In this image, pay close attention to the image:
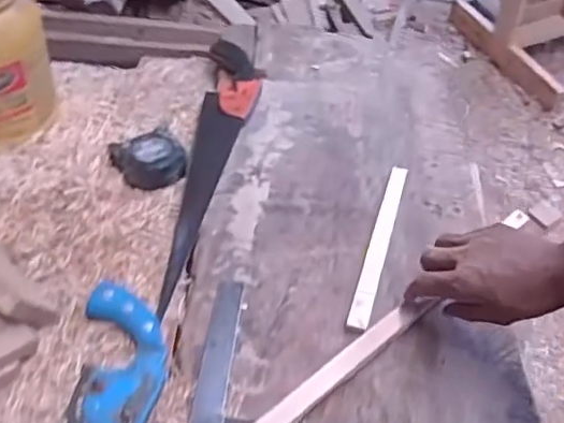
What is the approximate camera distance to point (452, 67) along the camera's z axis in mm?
2252

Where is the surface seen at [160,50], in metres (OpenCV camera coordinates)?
(-0.211, -0.279, 1.086)

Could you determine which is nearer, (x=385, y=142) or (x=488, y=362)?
(x=488, y=362)

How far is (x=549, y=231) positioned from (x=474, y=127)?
446 mm

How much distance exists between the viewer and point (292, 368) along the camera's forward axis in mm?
615

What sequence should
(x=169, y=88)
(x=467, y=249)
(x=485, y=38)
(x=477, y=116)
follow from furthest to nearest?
1. (x=485, y=38)
2. (x=477, y=116)
3. (x=169, y=88)
4. (x=467, y=249)

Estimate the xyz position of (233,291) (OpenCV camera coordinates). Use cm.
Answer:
(-5.3, 8.9, 68.3)

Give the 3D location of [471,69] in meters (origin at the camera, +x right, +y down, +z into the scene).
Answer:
(0.699, -0.526, 2.256)

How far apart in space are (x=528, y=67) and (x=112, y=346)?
1997mm

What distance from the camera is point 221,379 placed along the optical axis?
23.95 inches

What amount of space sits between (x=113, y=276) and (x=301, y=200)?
0.25 metres

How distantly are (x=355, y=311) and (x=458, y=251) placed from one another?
0.414 feet

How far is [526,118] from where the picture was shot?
6.873 feet

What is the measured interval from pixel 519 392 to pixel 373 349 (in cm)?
15.3

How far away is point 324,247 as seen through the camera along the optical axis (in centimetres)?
73.5

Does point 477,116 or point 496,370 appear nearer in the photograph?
point 496,370

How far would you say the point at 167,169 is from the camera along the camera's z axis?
79.0cm

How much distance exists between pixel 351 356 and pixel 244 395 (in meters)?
0.12

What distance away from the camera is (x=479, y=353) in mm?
641

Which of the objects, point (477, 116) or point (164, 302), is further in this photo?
point (477, 116)

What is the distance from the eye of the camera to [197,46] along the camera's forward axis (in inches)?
43.25

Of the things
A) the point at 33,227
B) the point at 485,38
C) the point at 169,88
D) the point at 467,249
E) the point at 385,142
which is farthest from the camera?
the point at 485,38

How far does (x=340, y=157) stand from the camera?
83.9cm
